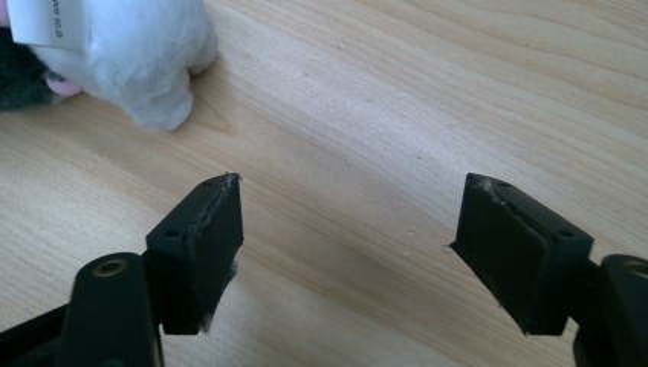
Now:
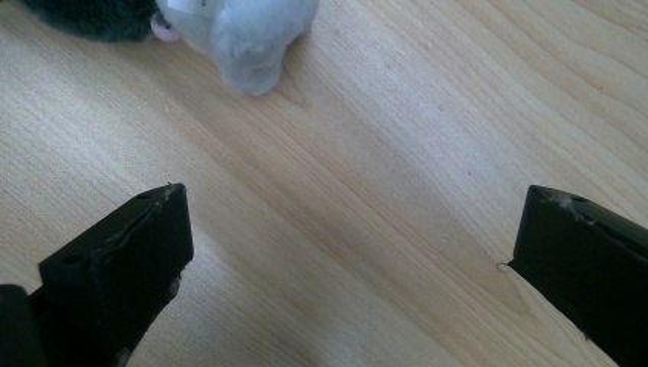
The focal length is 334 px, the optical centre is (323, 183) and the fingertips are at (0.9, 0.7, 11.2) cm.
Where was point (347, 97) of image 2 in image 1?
[271, 112]
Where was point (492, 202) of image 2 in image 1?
[452, 181]
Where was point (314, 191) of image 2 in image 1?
[258, 214]
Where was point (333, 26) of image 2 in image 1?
[243, 51]
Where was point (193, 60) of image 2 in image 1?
[110, 113]
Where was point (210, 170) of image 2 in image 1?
[146, 217]
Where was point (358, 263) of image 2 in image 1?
[323, 280]
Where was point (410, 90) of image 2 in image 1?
[334, 92]
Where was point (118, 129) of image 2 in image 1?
[44, 196]
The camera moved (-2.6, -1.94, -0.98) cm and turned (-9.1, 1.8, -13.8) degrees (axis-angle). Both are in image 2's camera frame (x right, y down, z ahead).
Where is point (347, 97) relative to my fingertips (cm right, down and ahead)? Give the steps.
Match in image 1: (271, 112)
Lens distortion: small
With the camera's turn undone = (271, 112) rotated by (9.1, -1.8, 13.8) degrees = (283, 42)
Shift in x = 283 − 347 = -64 px
Pixels from centre = 283 − 323 = -40 px
Depth = (focal length × move right − pixels from centre × move ahead) ÷ shift = (334 × (-2.6) − (-40) × (-0.98)) ÷ (-64) = (-868.4 − 39.2) ÷ (-64) = -907.6 ÷ (-64) = 14.2 cm
Right of the camera = (x − centre x) × depth ÷ focal length = (347 − 323) × 14.2 ÷ 334 = 1.0 cm
Down from the camera = (y − centre y) × depth ÷ focal length = (97 − 183) × 14.2 ÷ 334 = -3.7 cm
Offset = (right, down, depth) − fingertips = (1.0, -3.7, 14.2) − (0.9, 0.7, 11.2) = (0.1, -4.4, 3.0) cm
Between the fingers? no
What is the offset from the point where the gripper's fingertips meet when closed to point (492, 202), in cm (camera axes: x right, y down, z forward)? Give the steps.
Match in image 1: (452, 181)
Lens distortion: small
With the camera's turn undone = (452, 181) rotated by (9.1, -1.8, 13.8) degrees = (444, 158)
Shift in x = 444 − 492 = -48 px
Pixels from centre = 444 − 323 = 121 px
Depth = (focal length × move right − pixels from centre × move ahead) ÷ shift = (334 × (-2.6) − 121 × (-0.98)) ÷ (-48) = (-868.4 − (-118.58)) ÷ (-48) = -749.82 ÷ (-48) = 15.6 cm
Right of the camera = (x − centre x) × depth ÷ focal length = (492 − 323) × 15.6 ÷ 334 = 7.9 cm
Down from the camera = (y − centre y) × depth ÷ focal length = (202 − 183) × 15.6 ÷ 334 = 0.9 cm
Offset = (right, down, depth) − fingertips = (7.9, 0.9, 15.6) − (0.9, 0.7, 11.2) = (7.0, 0.2, 4.4) cm
Between the fingers? no
